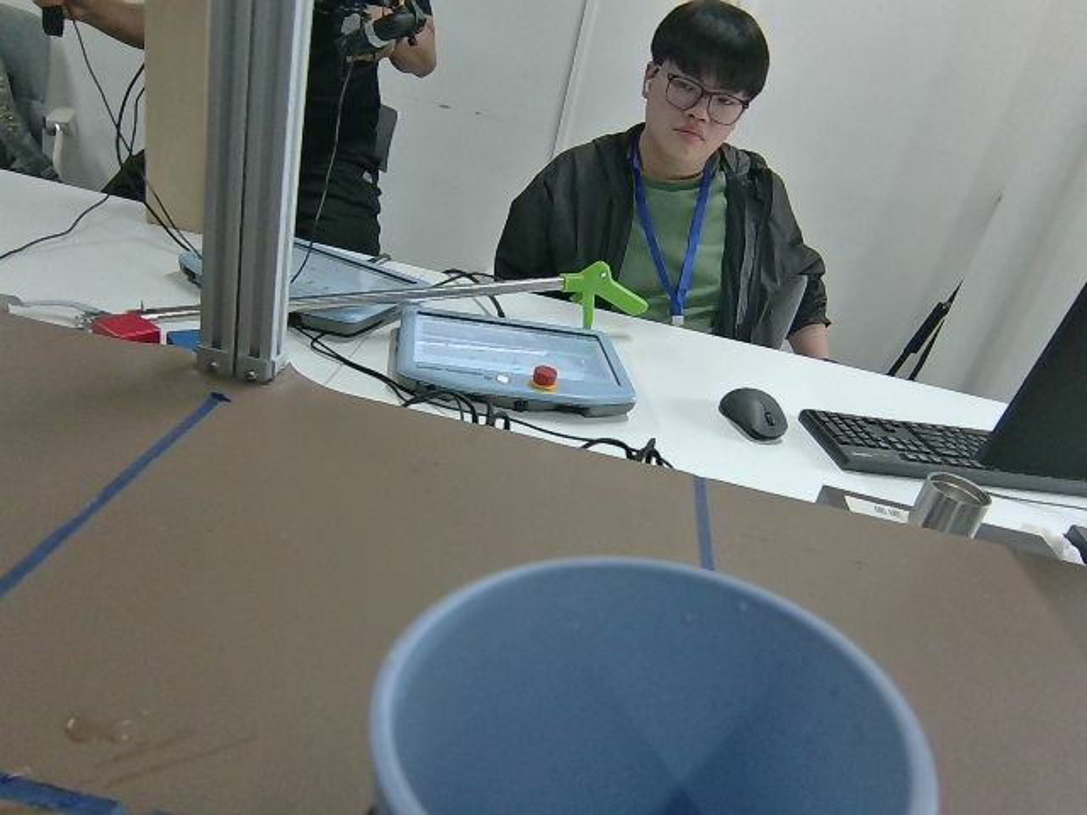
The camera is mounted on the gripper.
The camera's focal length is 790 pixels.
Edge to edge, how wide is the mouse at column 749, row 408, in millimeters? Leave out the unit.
87
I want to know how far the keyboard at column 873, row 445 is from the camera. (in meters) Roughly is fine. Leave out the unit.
1.02
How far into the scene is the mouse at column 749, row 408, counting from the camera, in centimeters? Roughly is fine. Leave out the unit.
103
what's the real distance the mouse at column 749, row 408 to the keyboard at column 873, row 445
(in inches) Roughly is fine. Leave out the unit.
7
